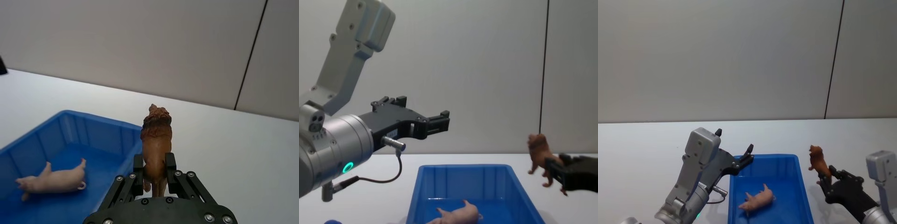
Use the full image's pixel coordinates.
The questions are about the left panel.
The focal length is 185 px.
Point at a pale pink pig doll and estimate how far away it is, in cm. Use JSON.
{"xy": [51, 180], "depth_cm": 25.6}
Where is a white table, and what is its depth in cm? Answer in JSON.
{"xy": [233, 140], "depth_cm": 38.5}
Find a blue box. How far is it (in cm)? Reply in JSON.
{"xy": [75, 135], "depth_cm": 35.5}
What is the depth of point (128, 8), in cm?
46.4
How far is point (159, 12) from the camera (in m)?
0.445
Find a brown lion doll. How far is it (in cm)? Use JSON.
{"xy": [156, 142], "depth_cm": 16.8}
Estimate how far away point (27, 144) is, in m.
0.277
